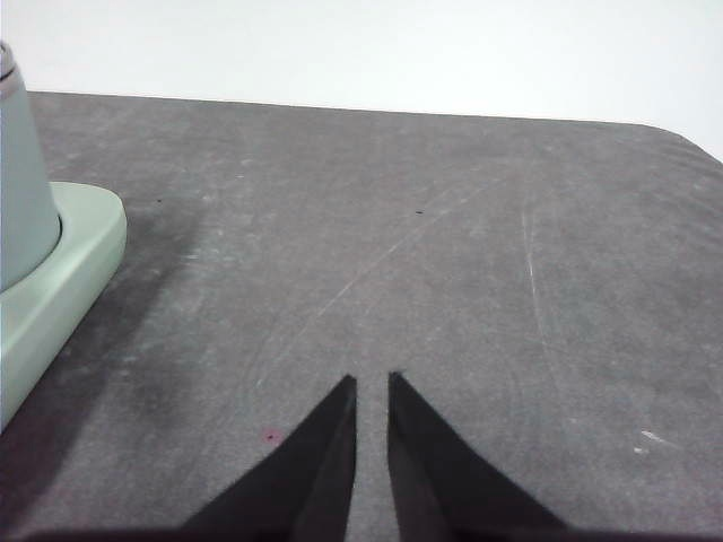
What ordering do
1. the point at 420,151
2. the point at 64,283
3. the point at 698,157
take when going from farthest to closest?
the point at 698,157, the point at 420,151, the point at 64,283

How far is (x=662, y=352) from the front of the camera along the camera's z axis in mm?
317

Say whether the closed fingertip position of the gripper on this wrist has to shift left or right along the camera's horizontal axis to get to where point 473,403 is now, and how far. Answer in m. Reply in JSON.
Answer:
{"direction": "right", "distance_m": 0.054}

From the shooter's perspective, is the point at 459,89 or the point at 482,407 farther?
the point at 459,89

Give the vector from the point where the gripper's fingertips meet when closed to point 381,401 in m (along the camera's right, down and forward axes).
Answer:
(0.005, 0.041, 0.148)

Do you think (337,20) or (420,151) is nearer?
(420,151)

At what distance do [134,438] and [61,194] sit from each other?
16.8cm

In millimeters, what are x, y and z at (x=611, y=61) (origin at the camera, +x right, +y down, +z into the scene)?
(307, -265, 652)

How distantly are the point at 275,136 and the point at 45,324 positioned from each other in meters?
0.393

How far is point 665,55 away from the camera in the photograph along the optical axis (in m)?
0.649

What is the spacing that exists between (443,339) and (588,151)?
402 mm

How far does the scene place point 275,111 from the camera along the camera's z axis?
2.149 ft

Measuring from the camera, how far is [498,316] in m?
0.336

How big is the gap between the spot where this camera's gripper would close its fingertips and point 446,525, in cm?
5.8

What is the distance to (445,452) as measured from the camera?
0.276 feet

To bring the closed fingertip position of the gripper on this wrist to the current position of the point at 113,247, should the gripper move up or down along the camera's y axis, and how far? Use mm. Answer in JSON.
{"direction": "up", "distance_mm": 42}

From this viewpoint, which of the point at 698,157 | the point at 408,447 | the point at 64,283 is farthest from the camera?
the point at 698,157

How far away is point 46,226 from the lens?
0.267 m

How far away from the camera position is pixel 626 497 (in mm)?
234

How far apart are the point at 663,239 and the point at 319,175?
31.6cm

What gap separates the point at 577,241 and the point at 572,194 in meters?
0.093

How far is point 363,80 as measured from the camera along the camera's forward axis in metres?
0.665

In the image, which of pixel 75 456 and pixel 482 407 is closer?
pixel 75 456

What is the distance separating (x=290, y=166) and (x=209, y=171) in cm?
7.9

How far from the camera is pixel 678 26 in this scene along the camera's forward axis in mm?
629

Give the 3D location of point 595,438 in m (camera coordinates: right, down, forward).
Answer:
(0.114, 0.086, 0.259)

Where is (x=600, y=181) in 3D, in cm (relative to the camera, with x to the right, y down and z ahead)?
(23.9, -9.2, 53.4)
